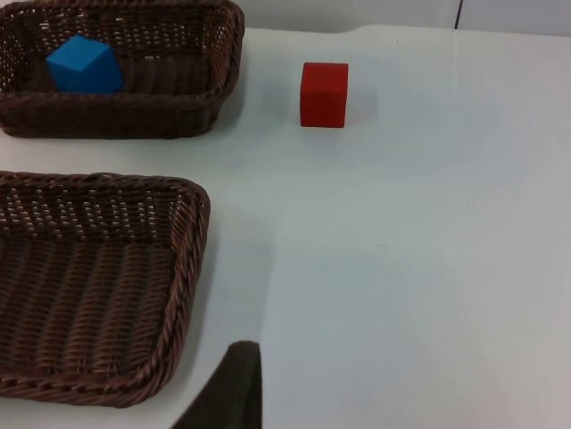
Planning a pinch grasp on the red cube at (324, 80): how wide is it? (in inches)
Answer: Around 1.9 in
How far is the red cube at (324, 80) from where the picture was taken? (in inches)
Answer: Around 22.4 in
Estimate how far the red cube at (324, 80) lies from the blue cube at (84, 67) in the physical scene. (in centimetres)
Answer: Around 24.7 cm
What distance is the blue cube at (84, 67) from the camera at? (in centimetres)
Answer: Around 56.3 cm
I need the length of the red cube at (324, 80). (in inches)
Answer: Around 2.6 in
